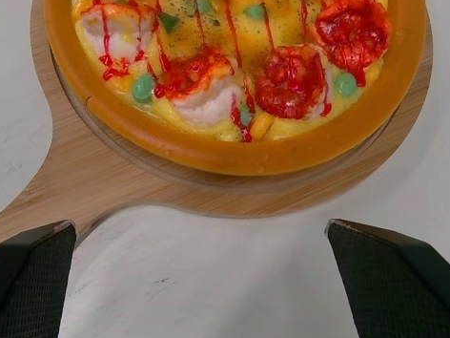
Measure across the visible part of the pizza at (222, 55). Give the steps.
Physical size ≈ 12.2 cm
Endpoints: (85, 55), (383, 55)
Apparent size = 383 − 85 = 298 px
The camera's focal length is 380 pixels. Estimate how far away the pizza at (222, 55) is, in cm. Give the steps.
Distance from the camera = focal length × physical size / apparent size = 380 × 12.2 / 298 = 15.6 cm
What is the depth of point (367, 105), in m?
0.149
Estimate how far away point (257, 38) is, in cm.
15.2
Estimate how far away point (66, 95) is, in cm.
16.2
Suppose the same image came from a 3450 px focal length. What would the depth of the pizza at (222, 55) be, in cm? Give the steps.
Distance from the camera = focal length × physical size / apparent size = 3450 × 12.2 / 298 = 141.2 cm
